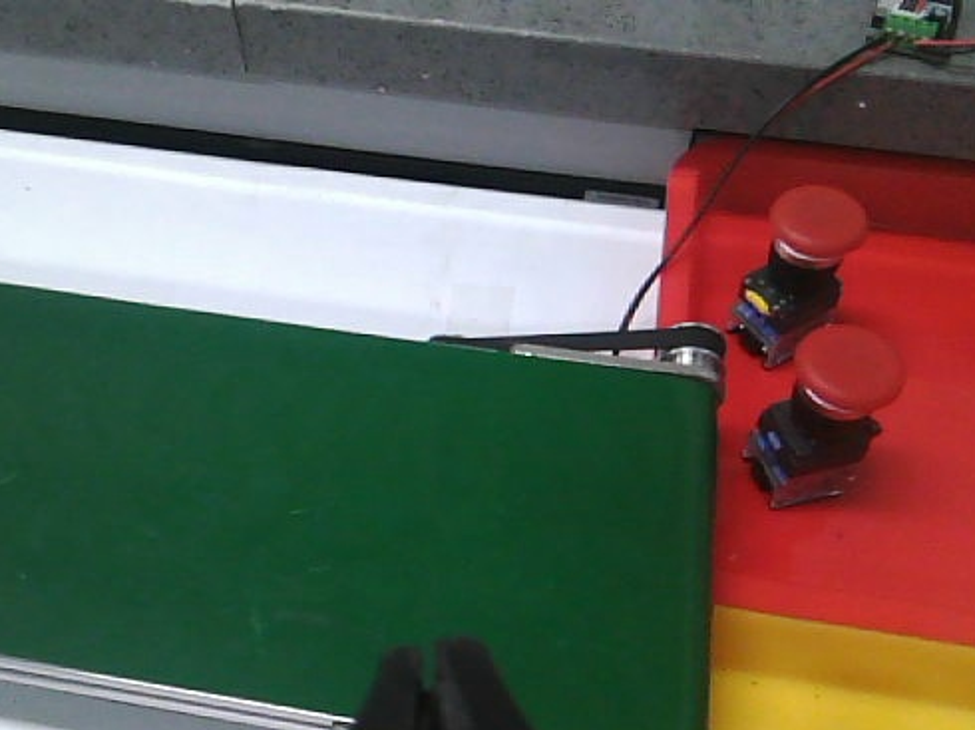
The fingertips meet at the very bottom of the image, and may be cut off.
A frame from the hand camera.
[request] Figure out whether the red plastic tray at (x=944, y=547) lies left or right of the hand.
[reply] Right
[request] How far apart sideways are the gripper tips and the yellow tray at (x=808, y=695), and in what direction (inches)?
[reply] 5.4 inches to the right
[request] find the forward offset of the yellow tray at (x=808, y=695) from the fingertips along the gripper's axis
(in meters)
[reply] 0.214 meters
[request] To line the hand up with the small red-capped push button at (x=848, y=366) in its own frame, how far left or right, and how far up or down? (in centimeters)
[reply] 14.8 centimeters to the right / 2.4 centimeters down
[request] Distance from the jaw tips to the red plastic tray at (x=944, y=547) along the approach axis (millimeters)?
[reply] 263 millimeters
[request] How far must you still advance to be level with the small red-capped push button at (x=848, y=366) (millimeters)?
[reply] 246 millimeters
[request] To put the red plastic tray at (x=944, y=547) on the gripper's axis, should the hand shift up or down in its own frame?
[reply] Down
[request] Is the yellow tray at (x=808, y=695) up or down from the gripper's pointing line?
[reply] Down
